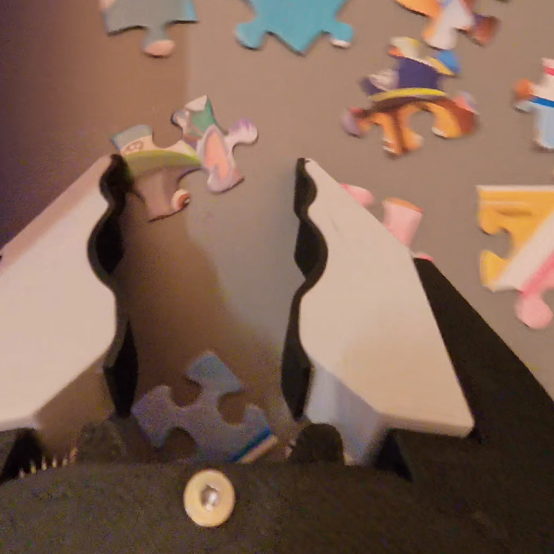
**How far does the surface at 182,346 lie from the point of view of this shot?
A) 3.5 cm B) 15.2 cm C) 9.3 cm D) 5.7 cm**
B) 15.2 cm

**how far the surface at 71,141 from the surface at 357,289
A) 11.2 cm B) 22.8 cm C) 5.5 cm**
A) 11.2 cm

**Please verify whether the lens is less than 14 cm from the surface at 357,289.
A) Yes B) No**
A) Yes

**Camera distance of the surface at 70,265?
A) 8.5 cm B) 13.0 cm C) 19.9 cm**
A) 8.5 cm

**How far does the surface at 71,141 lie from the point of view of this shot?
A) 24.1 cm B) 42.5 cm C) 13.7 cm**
C) 13.7 cm

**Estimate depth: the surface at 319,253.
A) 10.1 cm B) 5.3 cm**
A) 10.1 cm

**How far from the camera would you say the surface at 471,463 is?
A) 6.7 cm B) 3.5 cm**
A) 6.7 cm

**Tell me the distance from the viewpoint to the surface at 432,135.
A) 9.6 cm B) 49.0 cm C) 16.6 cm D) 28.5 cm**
C) 16.6 cm

